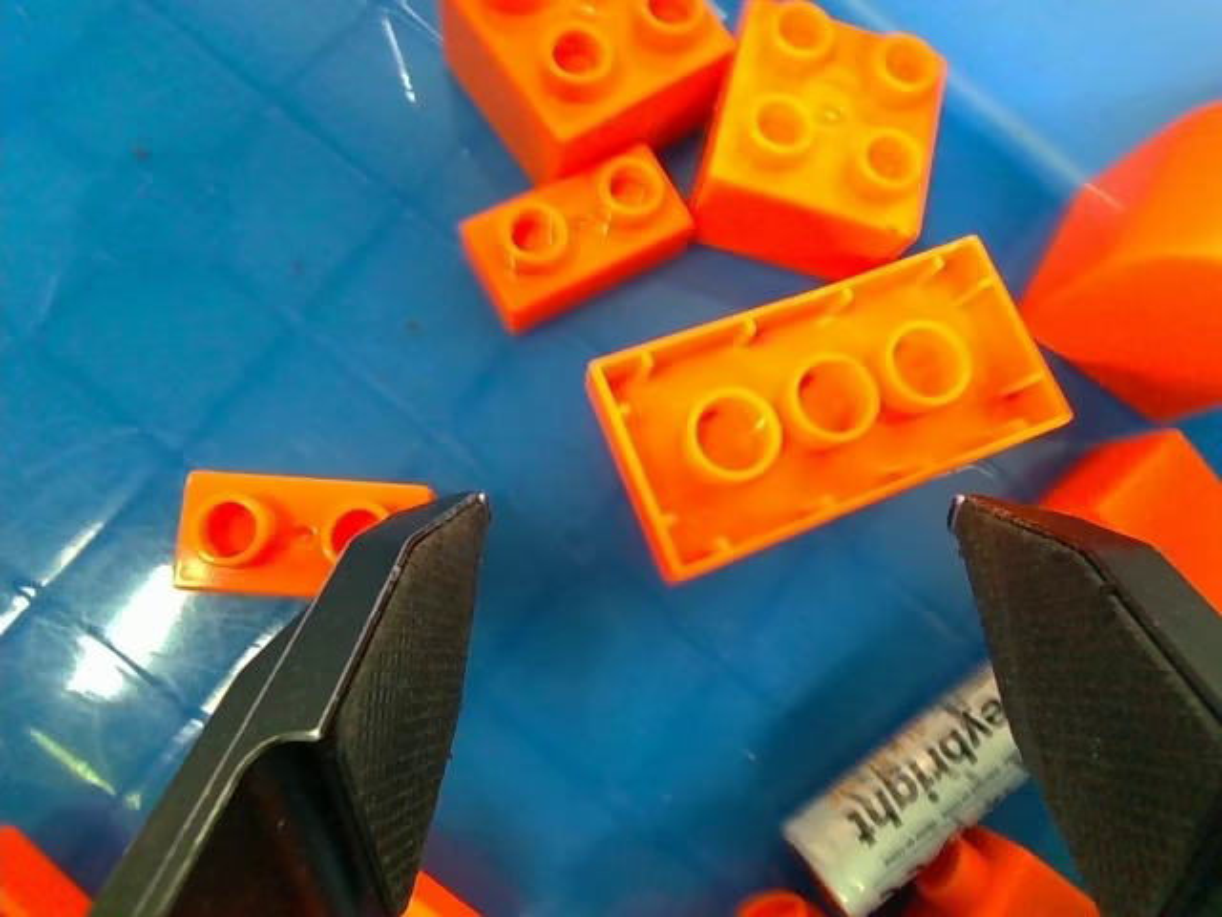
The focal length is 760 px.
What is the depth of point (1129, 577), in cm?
7.1
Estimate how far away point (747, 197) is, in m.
0.114
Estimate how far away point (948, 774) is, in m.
0.109
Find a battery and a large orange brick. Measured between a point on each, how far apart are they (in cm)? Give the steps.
Battery: at (884, 820), depth ≈ 10.8 cm
Large orange brick: at (812, 180), depth ≈ 11.3 cm
Offset across the image ≈ 9.5 cm
Depth offset = 11.3 - 10.8 = 0.5 cm
Straight-line distance = sqrt(offset across the image^2 + depth offset^2) = sqrt(9.5^2 + 0.5^2) = 9.5 cm
